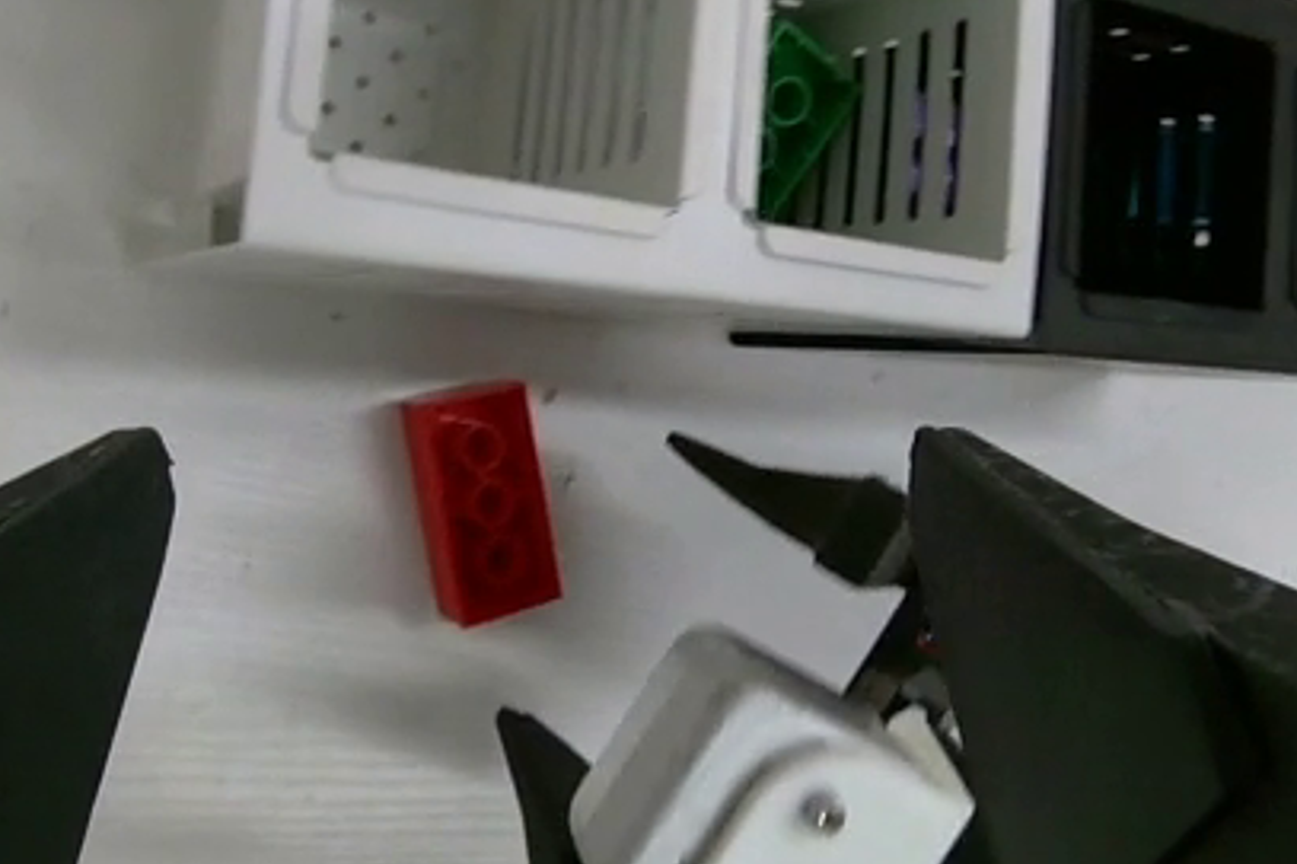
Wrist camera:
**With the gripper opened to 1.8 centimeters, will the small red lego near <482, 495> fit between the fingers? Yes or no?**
no

